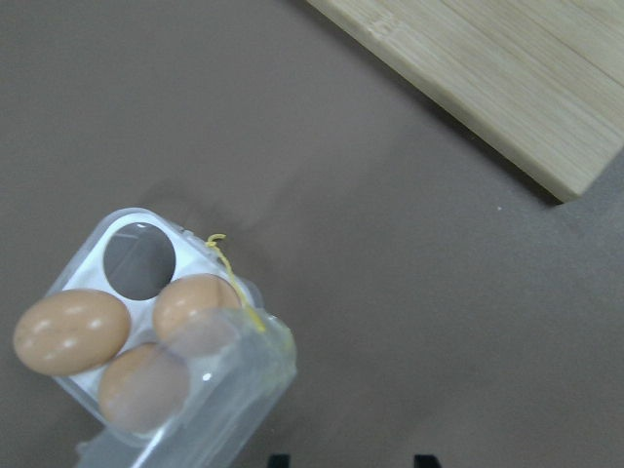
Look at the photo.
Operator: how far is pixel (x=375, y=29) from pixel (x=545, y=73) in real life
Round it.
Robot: 10 cm
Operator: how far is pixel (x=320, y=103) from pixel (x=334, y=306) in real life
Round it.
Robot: 12 cm
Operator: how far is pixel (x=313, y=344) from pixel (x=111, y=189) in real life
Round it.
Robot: 16 cm
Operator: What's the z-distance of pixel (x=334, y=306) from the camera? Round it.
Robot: 26 cm
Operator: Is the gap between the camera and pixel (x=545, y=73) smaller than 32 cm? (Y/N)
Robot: Y
